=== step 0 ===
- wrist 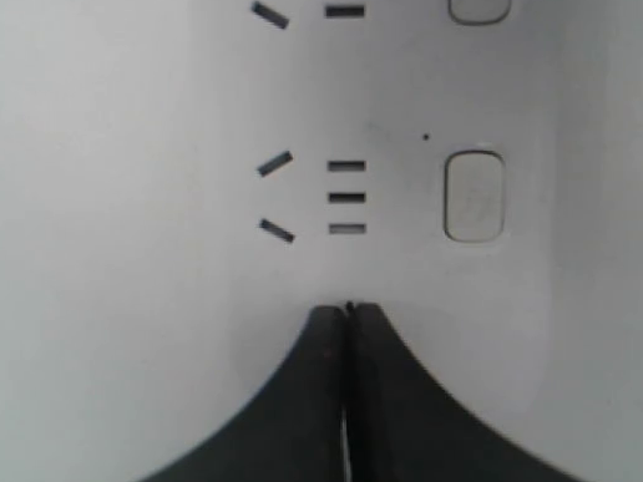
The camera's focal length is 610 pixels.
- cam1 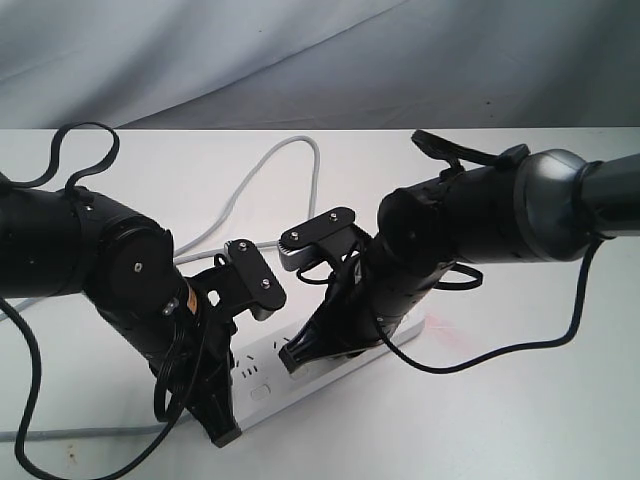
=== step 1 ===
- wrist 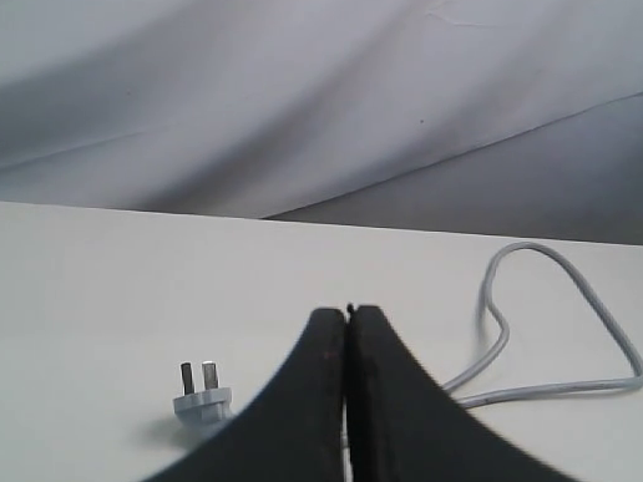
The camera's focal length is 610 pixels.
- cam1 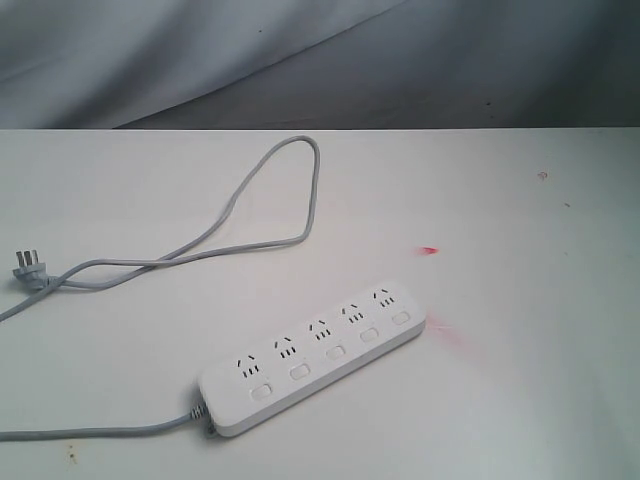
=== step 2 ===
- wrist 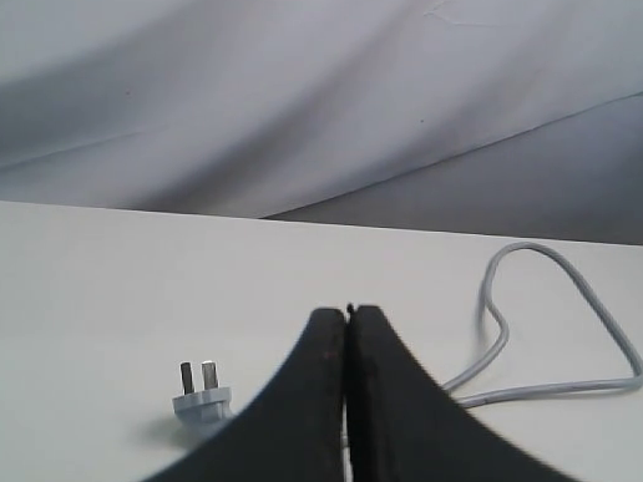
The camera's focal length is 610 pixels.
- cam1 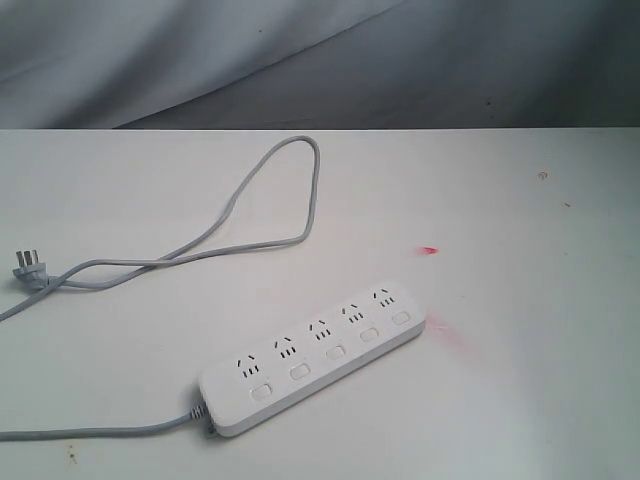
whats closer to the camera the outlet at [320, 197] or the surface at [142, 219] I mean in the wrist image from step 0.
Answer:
the outlet at [320, 197]
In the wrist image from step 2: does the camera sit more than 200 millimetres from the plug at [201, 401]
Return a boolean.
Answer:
true
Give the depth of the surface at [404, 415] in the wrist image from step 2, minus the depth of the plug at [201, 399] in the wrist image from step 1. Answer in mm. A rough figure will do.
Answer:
-312 millimetres
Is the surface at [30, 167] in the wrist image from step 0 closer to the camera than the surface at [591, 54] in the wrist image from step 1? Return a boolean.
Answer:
true
